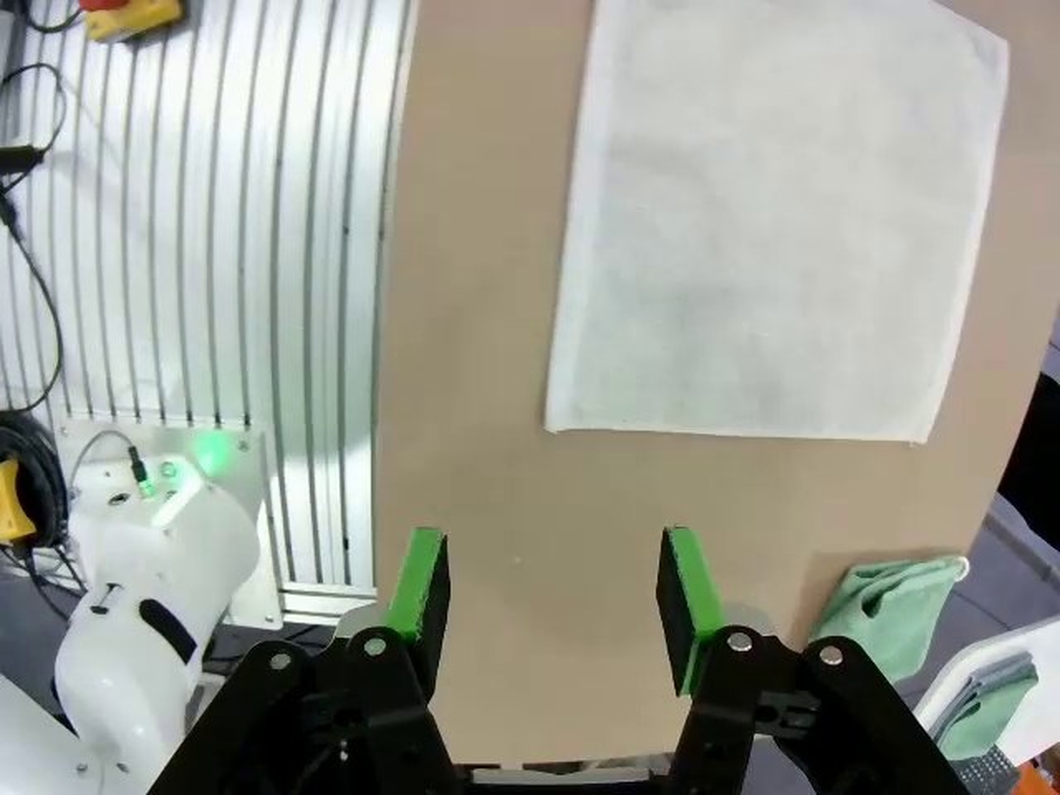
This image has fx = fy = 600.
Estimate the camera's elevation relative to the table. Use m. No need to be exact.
around 0.35 m

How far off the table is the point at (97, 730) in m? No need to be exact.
around 0.14 m

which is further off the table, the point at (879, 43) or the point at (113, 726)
the point at (113, 726)

